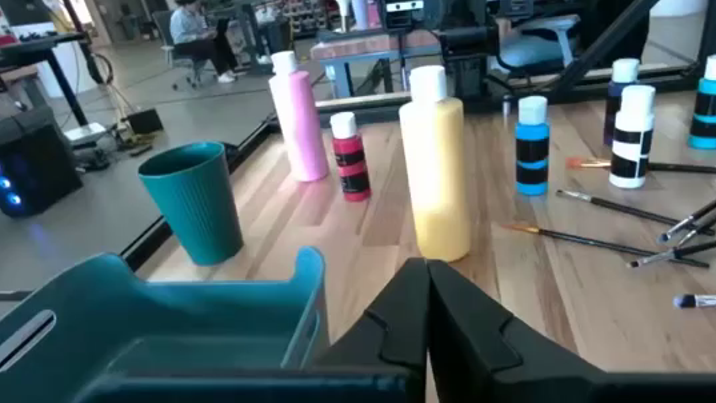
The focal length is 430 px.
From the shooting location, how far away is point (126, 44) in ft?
17.588

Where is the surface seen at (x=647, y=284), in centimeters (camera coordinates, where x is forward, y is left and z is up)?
(30.7, -21.8, -6.3)

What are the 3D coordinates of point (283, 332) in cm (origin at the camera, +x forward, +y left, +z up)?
(32.6, 5.6, -9.9)

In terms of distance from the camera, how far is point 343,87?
182.1 centimetres

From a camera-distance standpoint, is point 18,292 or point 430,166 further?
point 18,292

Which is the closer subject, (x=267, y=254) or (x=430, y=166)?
(x=430, y=166)

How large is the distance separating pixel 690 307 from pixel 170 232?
0.512 m

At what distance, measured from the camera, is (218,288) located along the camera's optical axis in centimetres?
32.3

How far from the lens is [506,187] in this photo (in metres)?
0.476

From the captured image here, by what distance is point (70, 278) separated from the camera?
32.2 cm

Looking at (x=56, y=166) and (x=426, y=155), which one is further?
(x=56, y=166)

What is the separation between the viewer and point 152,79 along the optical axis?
5485mm

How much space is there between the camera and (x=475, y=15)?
20.75 inches

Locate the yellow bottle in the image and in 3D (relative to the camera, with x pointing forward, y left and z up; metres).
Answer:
[434,162], at (0.337, -0.060, 0.031)

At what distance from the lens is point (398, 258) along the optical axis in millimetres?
399

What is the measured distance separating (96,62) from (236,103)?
1.727m

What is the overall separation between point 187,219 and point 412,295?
1.230 feet
